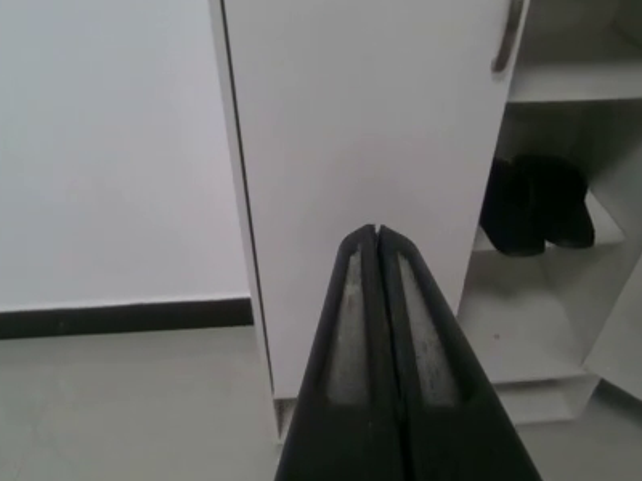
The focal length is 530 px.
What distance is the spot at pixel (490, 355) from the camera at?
27.8 inches.

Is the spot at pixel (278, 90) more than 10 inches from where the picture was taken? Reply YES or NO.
YES.

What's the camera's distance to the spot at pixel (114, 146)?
26.9 inches.

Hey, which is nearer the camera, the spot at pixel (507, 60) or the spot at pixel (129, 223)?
The spot at pixel (507, 60).

